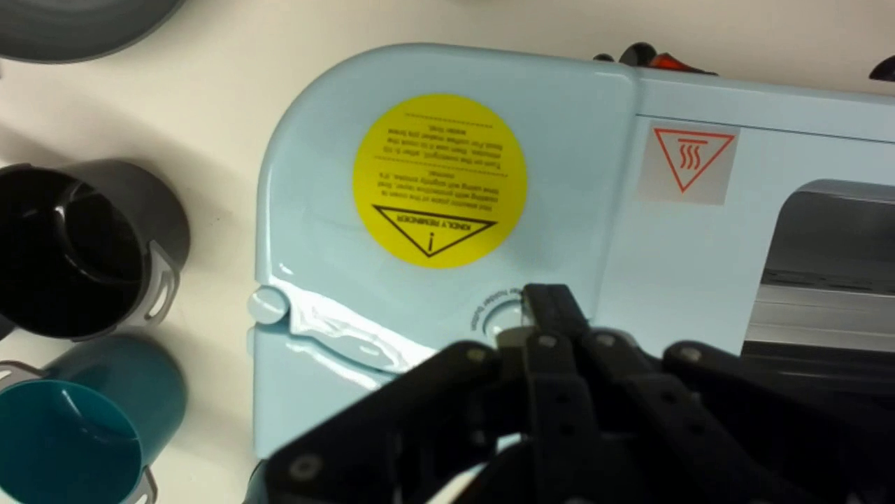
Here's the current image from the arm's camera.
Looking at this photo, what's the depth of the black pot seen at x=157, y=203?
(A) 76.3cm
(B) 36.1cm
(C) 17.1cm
B
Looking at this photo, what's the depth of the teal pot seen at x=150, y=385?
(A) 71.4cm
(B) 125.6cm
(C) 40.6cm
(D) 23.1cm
C
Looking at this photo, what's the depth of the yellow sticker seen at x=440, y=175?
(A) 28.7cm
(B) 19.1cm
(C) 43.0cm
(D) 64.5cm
B
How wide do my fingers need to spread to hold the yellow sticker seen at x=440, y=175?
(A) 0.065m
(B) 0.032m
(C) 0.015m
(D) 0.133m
A
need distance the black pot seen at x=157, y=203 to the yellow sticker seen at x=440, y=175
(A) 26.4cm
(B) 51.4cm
A
